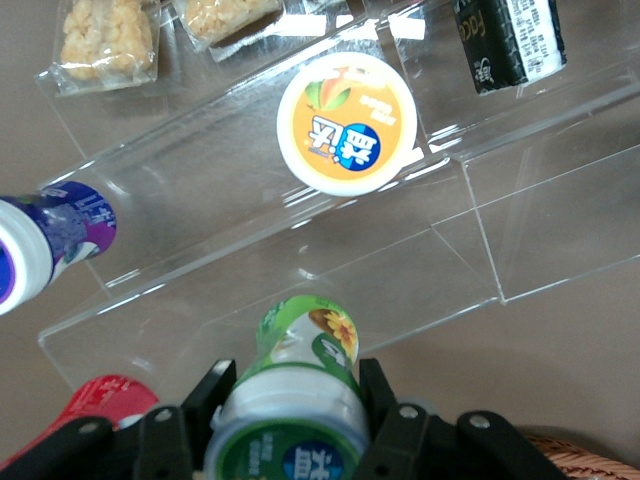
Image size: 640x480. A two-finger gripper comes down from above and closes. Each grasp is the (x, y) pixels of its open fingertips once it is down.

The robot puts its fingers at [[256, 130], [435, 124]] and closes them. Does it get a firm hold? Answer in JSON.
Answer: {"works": true}

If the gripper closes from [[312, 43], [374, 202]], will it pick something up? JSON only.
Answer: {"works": true}

